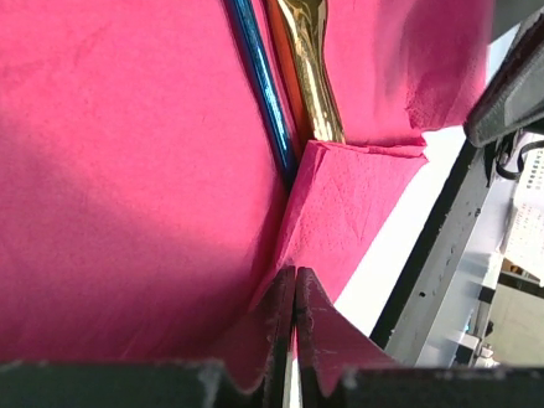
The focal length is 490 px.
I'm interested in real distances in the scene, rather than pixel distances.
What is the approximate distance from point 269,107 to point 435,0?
98mm

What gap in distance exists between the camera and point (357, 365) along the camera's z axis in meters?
0.08

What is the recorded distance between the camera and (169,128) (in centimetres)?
9.1

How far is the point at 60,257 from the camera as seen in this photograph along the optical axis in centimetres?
7.9

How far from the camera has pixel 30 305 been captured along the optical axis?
77 millimetres

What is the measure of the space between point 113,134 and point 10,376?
5.2cm

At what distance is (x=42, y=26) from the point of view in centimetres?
6.6

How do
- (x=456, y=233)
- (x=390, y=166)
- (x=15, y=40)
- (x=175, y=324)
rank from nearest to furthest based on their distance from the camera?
(x=15, y=40)
(x=175, y=324)
(x=390, y=166)
(x=456, y=233)

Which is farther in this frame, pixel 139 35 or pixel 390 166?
pixel 390 166

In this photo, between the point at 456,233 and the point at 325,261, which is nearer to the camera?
the point at 325,261

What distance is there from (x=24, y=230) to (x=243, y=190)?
0.06m

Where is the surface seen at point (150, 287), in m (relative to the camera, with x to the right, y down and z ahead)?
(-0.025, 0.017, 0.099)

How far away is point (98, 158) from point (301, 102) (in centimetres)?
6.1

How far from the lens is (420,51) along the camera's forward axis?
0.18 meters

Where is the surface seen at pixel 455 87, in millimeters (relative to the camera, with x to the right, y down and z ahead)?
(75, -47, 195)

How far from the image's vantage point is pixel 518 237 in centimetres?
92.9

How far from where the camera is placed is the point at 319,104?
130 mm

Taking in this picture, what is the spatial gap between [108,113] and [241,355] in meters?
0.04

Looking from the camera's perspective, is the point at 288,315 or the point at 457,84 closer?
the point at 288,315

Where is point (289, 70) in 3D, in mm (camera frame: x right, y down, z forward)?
(4, -32, 117)

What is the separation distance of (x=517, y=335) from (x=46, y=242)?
472.3 centimetres

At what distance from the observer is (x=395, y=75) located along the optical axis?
0.588 ft

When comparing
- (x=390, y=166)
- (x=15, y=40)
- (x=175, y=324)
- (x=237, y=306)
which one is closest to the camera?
(x=15, y=40)
